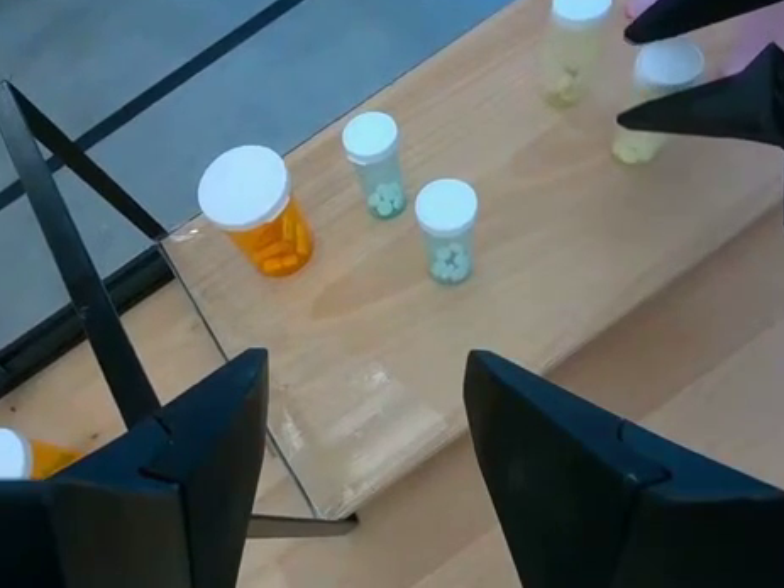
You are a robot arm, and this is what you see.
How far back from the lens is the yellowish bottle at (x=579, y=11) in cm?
26 centimetres
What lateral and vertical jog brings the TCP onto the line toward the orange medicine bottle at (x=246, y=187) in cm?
left: 4 centimetres, up: 1 centimetre
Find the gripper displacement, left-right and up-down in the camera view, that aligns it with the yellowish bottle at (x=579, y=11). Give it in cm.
right: 12 centimetres, up: 9 centimetres
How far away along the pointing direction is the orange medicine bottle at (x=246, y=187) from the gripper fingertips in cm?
17 centimetres
